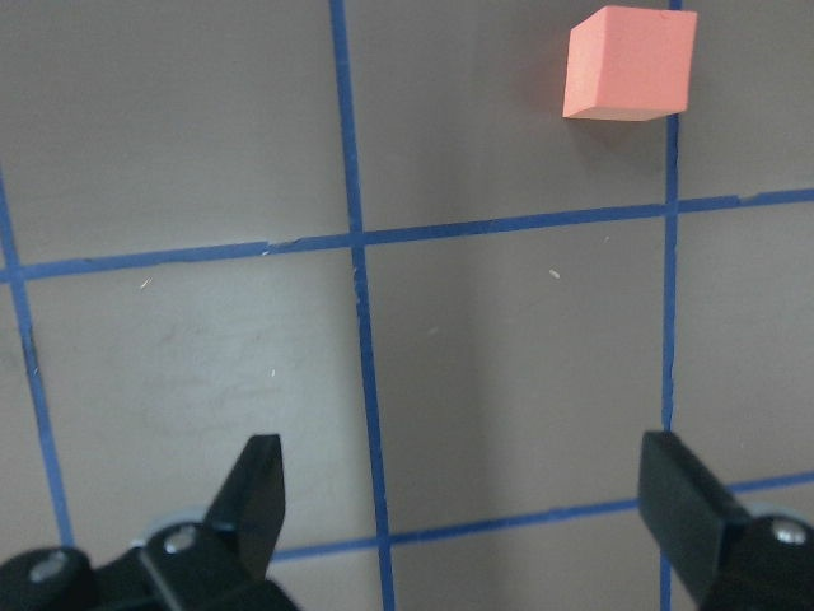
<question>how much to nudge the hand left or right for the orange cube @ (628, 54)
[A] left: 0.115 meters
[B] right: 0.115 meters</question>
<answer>[B]</answer>
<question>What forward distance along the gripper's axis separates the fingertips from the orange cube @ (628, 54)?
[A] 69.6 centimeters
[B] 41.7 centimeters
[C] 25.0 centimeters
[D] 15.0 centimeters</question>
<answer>[C]</answer>
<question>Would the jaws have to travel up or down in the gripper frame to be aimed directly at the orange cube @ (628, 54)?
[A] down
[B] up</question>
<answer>[B]</answer>
